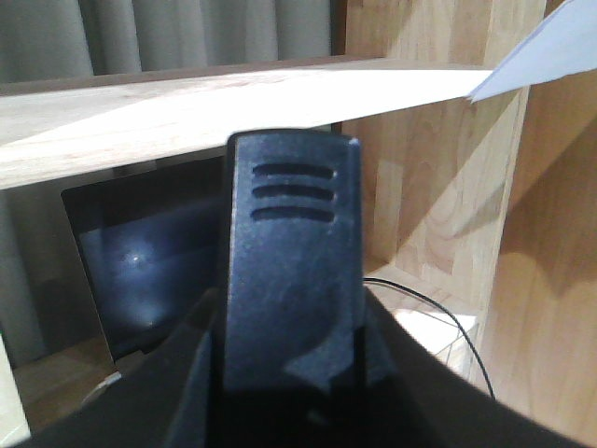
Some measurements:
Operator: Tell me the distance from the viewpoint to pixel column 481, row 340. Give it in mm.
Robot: 700 millimetres
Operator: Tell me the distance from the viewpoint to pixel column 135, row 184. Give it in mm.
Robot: 577 millimetres
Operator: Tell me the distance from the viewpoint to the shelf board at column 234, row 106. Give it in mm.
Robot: 340 millimetres
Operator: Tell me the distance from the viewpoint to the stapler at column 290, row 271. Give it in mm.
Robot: 98 millimetres
